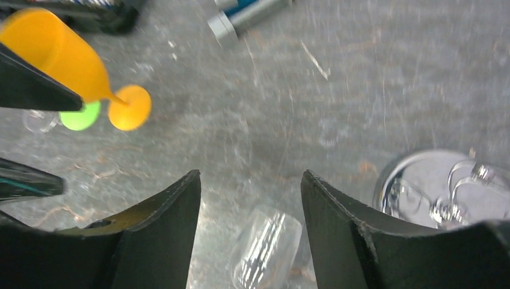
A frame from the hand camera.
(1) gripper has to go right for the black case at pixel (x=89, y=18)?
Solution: No.
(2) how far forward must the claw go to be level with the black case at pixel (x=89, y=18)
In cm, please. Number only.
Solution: 32.6
